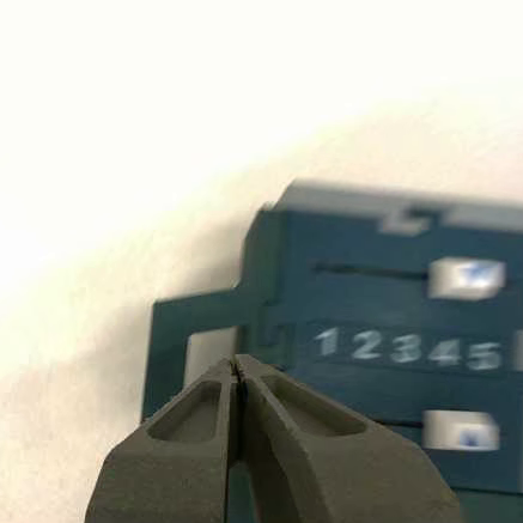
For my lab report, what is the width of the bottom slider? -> 1.5 centimetres
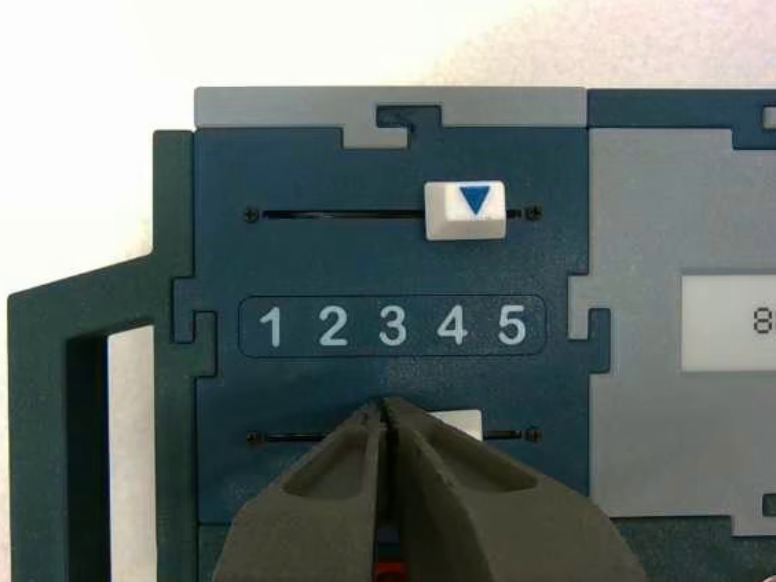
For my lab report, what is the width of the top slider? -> 1.8 centimetres
